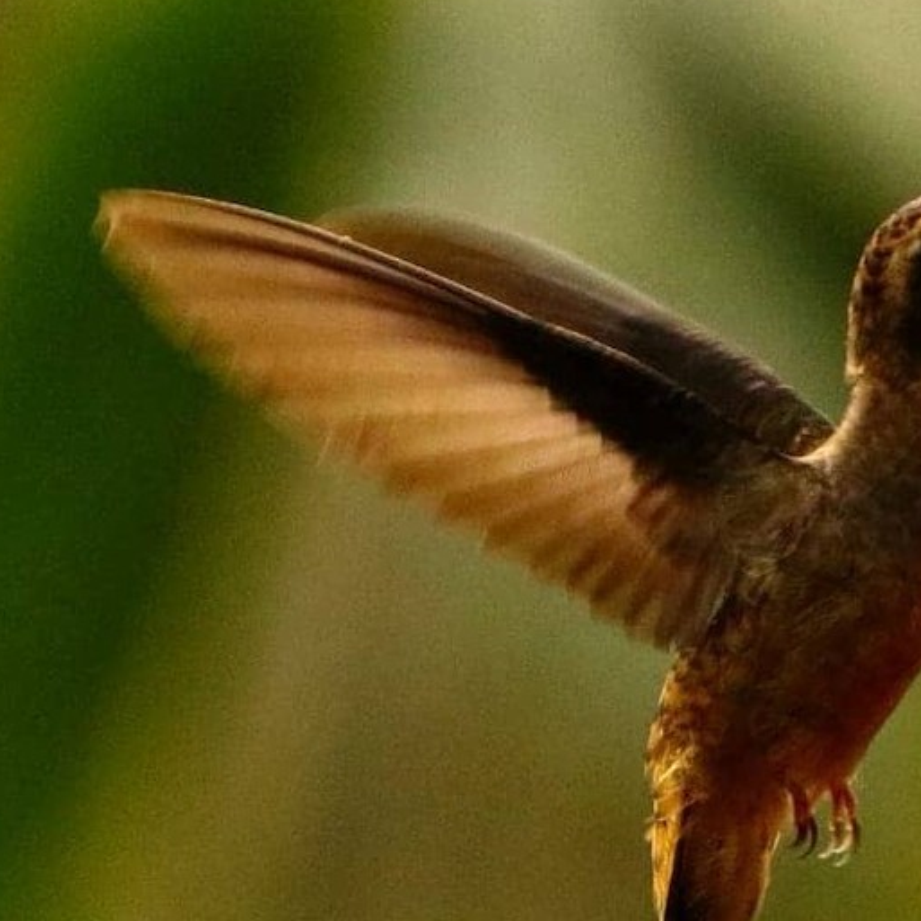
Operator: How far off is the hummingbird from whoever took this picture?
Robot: Around 0.410 m.
